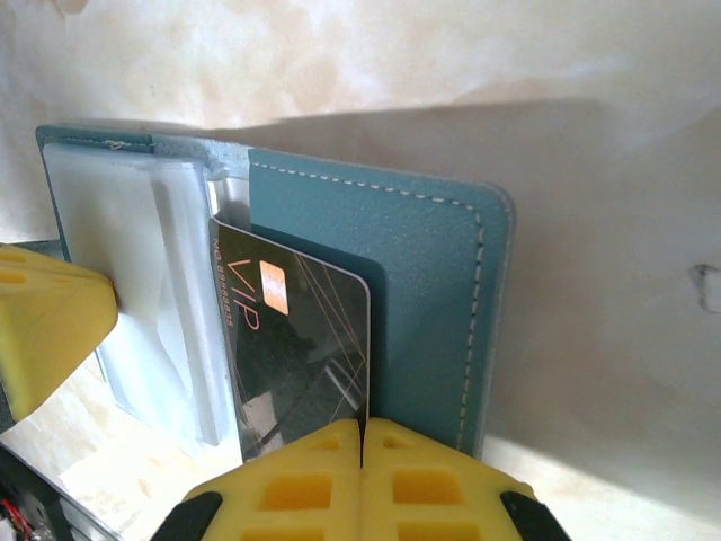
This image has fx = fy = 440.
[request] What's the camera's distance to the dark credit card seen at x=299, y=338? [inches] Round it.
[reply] About 4 inches from the camera.
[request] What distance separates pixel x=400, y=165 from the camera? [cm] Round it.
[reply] Maybe 9 centimeters.
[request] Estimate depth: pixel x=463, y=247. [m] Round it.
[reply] 0.07 meters, roughly.
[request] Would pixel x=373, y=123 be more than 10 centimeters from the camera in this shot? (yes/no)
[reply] no
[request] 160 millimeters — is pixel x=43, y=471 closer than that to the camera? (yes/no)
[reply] no
